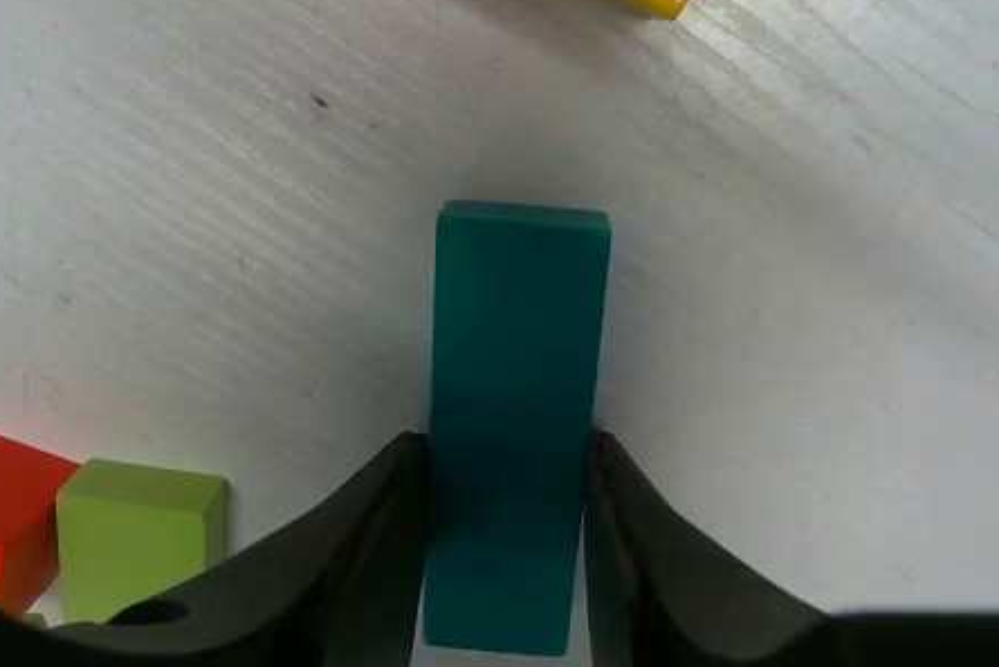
What's the camera's distance to the green block @ (142, 528), in centimetres? Reply in plain English.
The distance between the lens and the green block @ (142, 528) is 14.2 centimetres.

Calculate the distance from the green block @ (142, 528) to the teal bar @ (521, 270). Report lengths in centimetres. Reply in plain English.
The green block @ (142, 528) and the teal bar @ (521, 270) sit about 7.5 centimetres from each other.

I'm about to grab the teal bar. How wide is it, in centimetres? Reply in plain English.
In reality, the teal bar is 2.4 centimetres wide.

